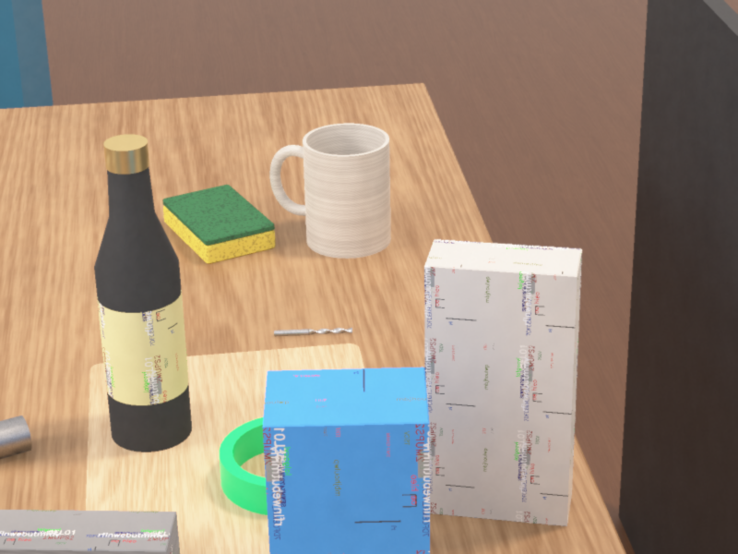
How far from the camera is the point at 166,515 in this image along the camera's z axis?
1110 millimetres

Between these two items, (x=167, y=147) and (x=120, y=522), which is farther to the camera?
(x=167, y=147)

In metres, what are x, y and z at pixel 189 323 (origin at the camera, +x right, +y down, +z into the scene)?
(-0.149, 0.039, 1.421)

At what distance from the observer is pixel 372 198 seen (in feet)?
4.942

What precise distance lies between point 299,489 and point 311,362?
14.92 inches

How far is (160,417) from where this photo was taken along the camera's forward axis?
1.235 metres

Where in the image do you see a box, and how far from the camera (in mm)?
(502, 379), 1111 mm

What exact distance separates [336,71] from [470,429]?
268.2 cm

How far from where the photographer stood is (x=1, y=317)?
1.438 meters

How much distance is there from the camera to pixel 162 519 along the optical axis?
1.106m

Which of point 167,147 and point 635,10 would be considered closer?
point 167,147

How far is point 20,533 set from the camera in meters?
1.096

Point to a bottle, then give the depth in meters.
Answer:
[140, 309], 1.193 meters

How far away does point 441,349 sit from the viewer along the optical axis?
1.109 m

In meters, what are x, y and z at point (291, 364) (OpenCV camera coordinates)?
(-0.062, 0.069, 1.357)

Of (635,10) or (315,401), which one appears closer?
(315,401)

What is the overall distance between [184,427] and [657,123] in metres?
0.850

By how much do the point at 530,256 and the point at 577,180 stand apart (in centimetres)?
213.4

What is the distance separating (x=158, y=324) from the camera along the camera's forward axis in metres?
1.203
